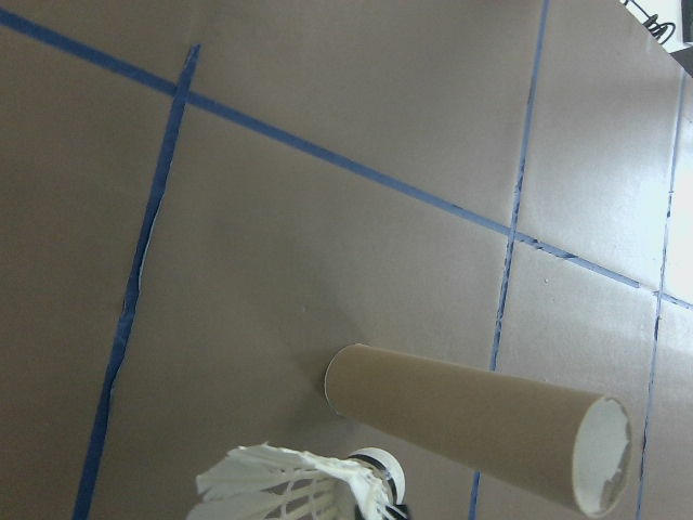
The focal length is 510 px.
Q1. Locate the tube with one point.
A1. column 478, row 427

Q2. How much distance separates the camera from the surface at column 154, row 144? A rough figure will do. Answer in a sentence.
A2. As far as I can tell, the surface at column 154, row 144 is 365 millimeters from the camera.

